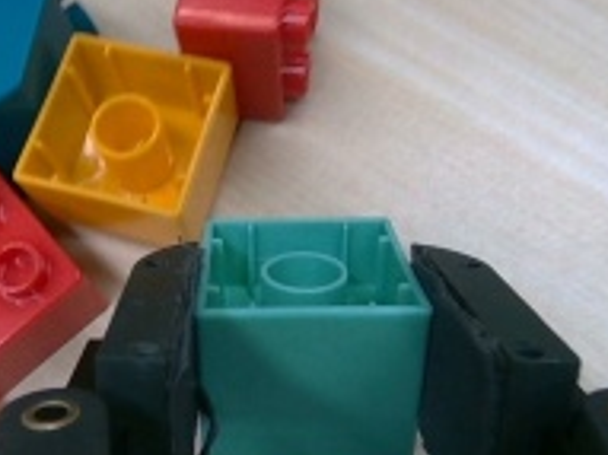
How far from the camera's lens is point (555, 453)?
7.3 cm

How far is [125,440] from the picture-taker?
0.071 metres

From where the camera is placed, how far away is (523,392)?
7.1 centimetres

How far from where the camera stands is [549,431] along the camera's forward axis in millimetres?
72

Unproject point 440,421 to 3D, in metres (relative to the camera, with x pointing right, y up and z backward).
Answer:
(0.016, -0.024, -0.084)

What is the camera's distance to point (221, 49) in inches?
4.96

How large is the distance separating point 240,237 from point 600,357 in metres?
0.073

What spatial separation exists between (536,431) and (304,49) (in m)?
0.085

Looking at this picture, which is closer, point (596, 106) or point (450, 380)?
point (450, 380)

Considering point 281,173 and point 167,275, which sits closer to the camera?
point 167,275

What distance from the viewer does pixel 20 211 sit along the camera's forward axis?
0.395ft

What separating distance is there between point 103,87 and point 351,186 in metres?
0.054

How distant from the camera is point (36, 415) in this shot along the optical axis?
2.60 inches

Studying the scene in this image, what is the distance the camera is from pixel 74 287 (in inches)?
4.64

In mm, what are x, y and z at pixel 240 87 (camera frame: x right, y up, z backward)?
(-13, 28, -137)

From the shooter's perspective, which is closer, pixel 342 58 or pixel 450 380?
pixel 450 380

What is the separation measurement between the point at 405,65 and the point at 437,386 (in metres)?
0.089
